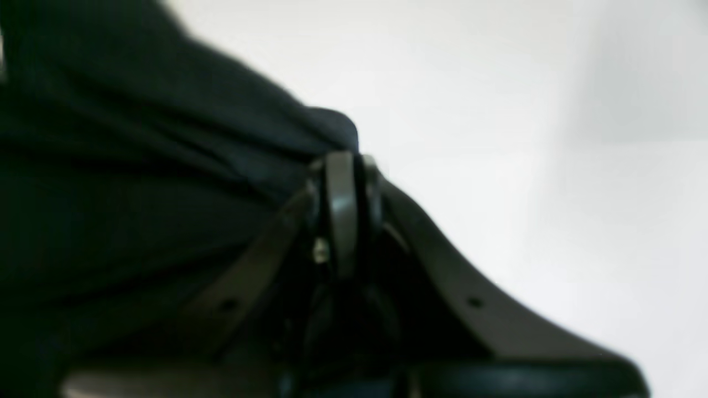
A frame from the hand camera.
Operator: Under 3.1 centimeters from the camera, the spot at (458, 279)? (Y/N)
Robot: N.
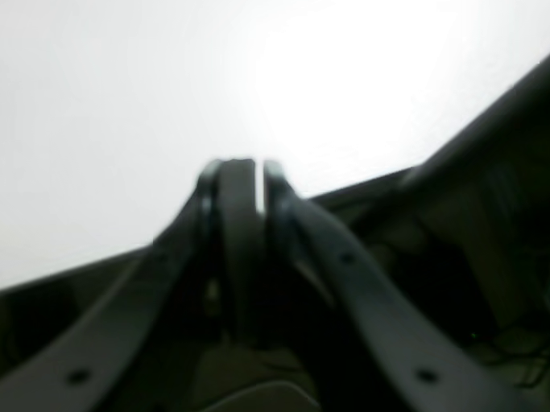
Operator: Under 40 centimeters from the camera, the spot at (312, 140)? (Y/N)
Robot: Y.
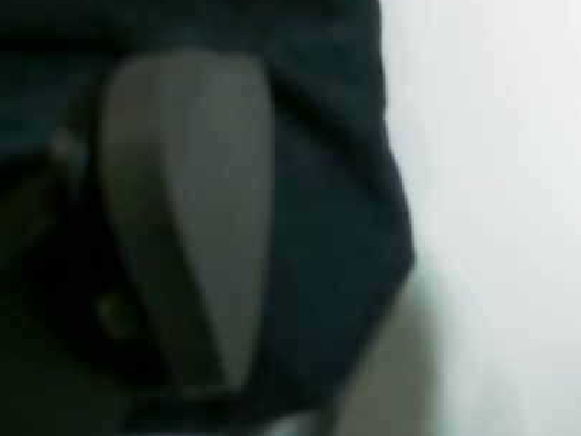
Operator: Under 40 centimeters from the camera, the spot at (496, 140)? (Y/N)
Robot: Y.
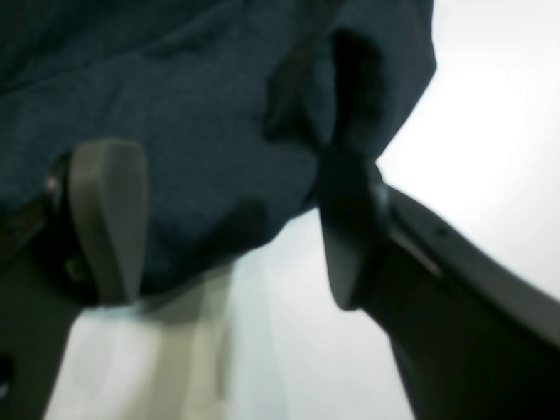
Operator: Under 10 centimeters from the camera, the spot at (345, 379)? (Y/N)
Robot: N.
